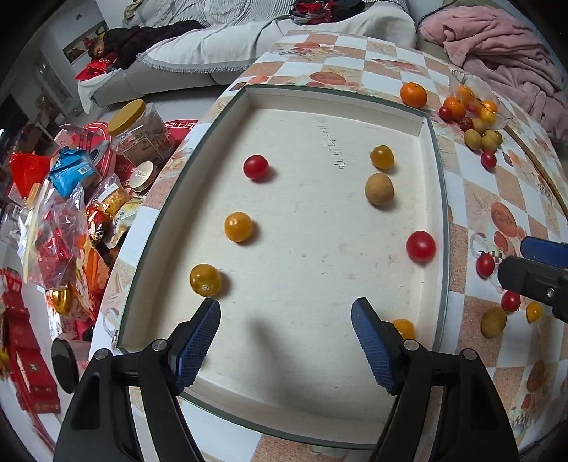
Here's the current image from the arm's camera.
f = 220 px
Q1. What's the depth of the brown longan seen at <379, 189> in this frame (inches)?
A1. Maybe 5.9 in.

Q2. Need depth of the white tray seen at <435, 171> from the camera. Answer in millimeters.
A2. Somewhere near 149 mm.

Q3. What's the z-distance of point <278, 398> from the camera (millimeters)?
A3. Approximately 125 mm.

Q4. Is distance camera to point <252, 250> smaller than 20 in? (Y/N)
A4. Y

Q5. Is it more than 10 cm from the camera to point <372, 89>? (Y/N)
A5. Y

